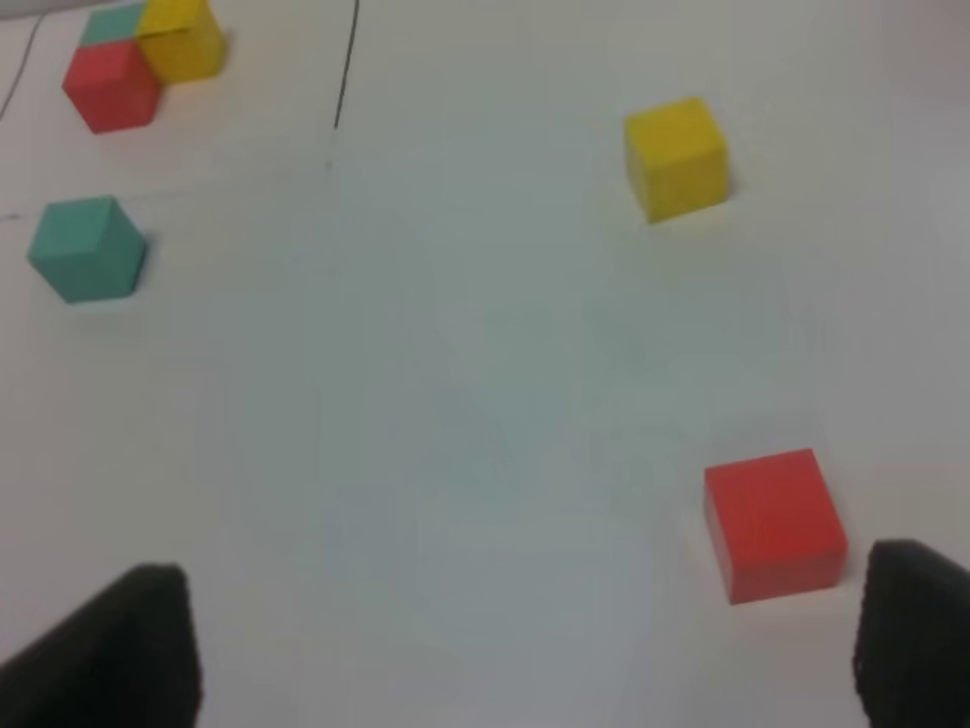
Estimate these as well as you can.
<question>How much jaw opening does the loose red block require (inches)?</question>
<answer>1.6</answer>
